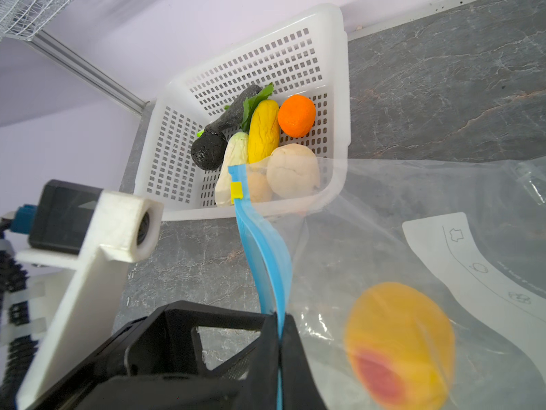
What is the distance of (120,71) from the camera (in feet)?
1.99

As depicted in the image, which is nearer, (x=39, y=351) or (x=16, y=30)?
(x=39, y=351)

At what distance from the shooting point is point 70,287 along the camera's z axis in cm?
10.1

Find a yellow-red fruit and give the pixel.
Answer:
(401, 344)

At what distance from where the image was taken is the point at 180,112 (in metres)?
0.46

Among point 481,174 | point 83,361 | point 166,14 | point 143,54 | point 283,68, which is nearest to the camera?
point 83,361

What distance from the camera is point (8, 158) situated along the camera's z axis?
497mm

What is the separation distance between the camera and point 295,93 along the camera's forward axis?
1.301ft

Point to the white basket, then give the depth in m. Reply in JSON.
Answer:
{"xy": [336, 106], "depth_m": 0.245}

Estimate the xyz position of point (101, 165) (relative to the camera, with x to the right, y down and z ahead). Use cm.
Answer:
(-47.2, -10.2, 64.1)

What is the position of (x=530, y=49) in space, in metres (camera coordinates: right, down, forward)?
(0.307, -0.174, 0.261)

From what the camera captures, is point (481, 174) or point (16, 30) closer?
point (481, 174)

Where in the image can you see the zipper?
(266, 255)

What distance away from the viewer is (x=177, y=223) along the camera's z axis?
1.569 feet

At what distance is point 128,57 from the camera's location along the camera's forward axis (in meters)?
0.56

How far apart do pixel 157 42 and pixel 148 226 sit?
550 mm

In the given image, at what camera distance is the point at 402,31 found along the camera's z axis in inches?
13.56

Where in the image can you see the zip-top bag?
(443, 198)

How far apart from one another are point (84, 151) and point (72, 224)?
663 millimetres

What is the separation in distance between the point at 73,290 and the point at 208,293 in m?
0.31

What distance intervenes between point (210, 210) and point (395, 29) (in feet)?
1.26
